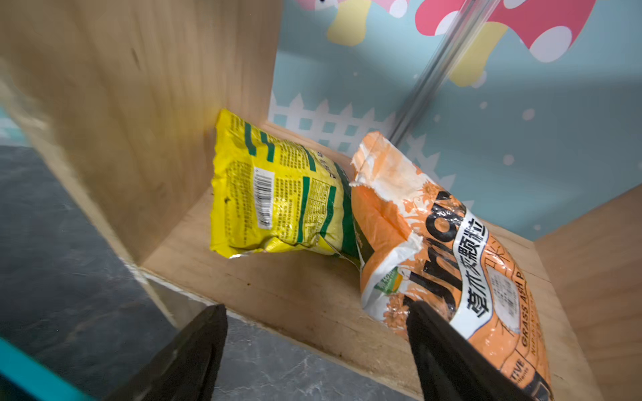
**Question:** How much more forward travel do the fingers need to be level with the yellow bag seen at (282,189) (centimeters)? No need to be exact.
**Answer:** Still 8cm.

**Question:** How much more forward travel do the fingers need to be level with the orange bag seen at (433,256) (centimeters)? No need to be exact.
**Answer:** Still 5cm.

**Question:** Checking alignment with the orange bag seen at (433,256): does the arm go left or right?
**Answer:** My answer: right.

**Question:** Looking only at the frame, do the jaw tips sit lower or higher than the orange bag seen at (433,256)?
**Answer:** The jaw tips are lower in the frame.

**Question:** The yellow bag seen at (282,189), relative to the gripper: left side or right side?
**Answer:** I'd say left.

